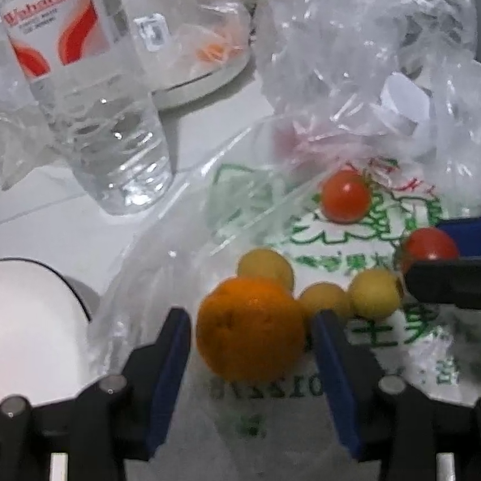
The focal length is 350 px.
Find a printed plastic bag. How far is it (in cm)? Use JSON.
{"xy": [189, 26], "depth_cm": 26.2}
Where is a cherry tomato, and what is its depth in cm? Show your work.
Pixel: (343, 192)
Edge pixels: (345, 170), (345, 223)
Size in pixels = 223 - 170 = 53 px
Actual size: about 2.9 cm
Depth = focal length * actual size / size in pixels = 350 * 2.9 / 53 = 19.2 cm
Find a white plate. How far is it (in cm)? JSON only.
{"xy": [17, 315], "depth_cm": 16.7}
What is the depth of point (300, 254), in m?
0.184
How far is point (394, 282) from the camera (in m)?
0.145
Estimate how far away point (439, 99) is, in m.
0.179
